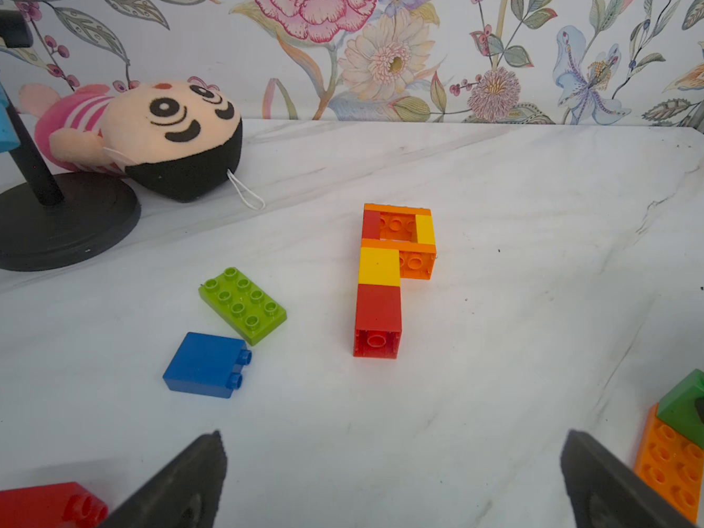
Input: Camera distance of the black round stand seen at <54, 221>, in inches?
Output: 12.5 in
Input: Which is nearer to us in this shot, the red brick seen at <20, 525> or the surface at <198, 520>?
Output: the surface at <198, 520>
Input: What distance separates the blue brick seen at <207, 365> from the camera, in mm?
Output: 235 mm
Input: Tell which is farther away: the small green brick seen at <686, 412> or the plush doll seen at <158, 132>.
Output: the plush doll
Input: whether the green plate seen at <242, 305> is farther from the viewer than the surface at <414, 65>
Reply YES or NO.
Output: NO
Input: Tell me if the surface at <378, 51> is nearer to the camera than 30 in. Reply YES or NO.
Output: YES
